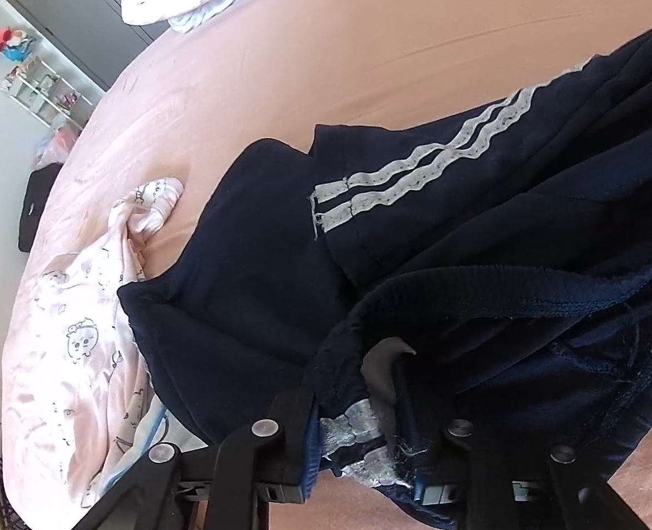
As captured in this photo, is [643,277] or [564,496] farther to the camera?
[643,277]

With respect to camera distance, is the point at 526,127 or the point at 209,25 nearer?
the point at 526,127

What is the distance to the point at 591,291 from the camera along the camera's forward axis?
0.303 ft

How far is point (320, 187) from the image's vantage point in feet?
0.515

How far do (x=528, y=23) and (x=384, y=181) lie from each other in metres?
0.206

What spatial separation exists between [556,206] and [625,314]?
0.163 feet

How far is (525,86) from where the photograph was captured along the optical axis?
0.164 metres

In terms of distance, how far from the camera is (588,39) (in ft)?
0.520

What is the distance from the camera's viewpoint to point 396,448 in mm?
87

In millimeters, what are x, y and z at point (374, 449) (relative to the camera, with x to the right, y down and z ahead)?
(13, 53, 91)

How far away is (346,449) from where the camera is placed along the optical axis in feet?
0.307

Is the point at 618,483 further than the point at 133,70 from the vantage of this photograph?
No

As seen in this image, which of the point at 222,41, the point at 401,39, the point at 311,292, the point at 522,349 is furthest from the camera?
the point at 222,41

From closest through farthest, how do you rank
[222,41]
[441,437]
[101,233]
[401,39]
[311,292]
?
[441,437] < [311,292] < [401,39] < [101,233] < [222,41]

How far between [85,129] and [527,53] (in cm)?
82.5

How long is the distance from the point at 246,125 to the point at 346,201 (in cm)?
16.1

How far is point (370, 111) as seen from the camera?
0.673 ft

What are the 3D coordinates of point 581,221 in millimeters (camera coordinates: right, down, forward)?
(93, -17, 102)

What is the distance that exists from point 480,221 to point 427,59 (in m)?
0.162

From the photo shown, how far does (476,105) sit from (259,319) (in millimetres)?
165

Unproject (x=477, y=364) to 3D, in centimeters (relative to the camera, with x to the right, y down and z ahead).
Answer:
(5.3, 3.5, 11.1)

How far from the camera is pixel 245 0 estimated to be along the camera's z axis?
51.2cm

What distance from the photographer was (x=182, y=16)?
1.983ft
